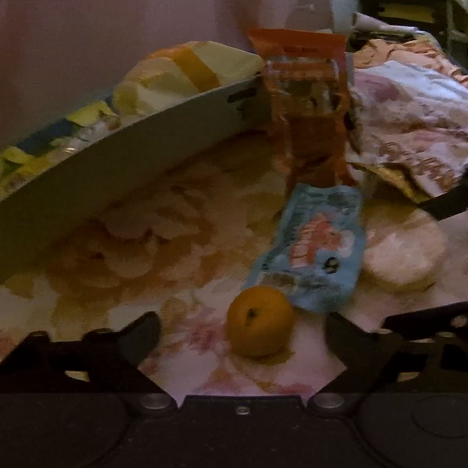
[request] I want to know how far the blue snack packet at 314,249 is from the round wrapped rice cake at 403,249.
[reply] Close to 5.5cm.
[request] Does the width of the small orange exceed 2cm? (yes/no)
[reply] yes
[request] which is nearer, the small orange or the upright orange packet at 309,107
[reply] The small orange is closest.
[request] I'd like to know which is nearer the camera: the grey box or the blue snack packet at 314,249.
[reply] The grey box is nearer.
